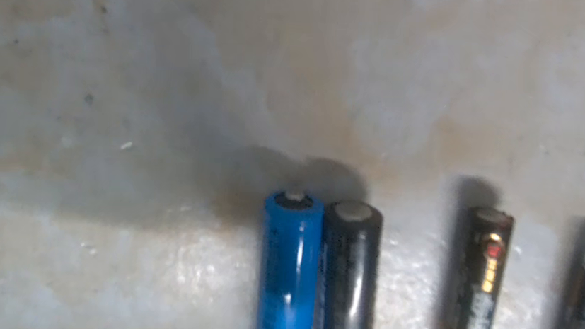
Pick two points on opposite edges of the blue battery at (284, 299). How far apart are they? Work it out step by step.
Physical span ≈ 1.3 cm
Edge pixels: (260, 298), (315, 301)
Span in the image = √((315 − 260)² + (301 − 298)²) = 55 px
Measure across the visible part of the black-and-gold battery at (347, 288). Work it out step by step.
Physical span ≈ 1.2 cm
Edge pixels: (322, 286), (375, 291)
Span in the image = √((375 − 322)² + (291 − 286)²) = 53 px
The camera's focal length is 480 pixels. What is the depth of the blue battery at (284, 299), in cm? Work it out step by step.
Depth = focal length × physical span / span in the image = 480 × 1.3 / 55 = 11.3 cm
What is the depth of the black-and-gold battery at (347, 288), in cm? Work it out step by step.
Depth = focal length × physical span / span in the image = 480 × 1.2 / 53 = 10.9 cm
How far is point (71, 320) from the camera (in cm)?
12.9
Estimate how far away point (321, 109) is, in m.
0.112
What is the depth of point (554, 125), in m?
0.110
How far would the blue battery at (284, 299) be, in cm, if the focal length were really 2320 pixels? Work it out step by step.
Depth = focal length × physical span / span in the image = 2320 × 1.3 / 55 = 54.8 cm
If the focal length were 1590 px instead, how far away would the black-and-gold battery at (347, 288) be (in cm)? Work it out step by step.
Depth = focal length × physical span / span in the image = 1590 × 1.2 / 53 = 36.0 cm
